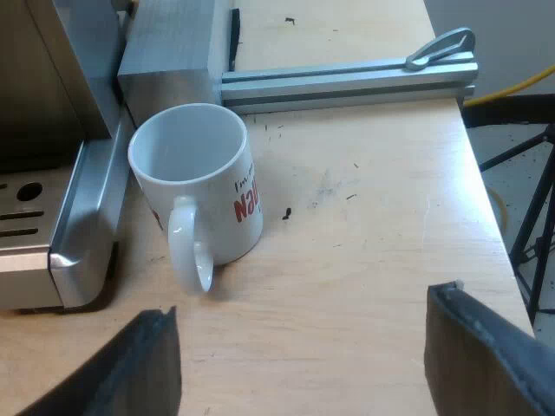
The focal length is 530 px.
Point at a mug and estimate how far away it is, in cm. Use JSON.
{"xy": [200, 182], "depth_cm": 33.9}
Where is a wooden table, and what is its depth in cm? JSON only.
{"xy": [364, 225], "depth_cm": 42.2}
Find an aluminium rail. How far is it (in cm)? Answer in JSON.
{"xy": [347, 78], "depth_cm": 49.5}
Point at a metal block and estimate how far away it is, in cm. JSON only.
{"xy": [169, 61], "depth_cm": 45.0}
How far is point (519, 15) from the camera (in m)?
1.278
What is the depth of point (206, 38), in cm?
46.8
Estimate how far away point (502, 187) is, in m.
1.424
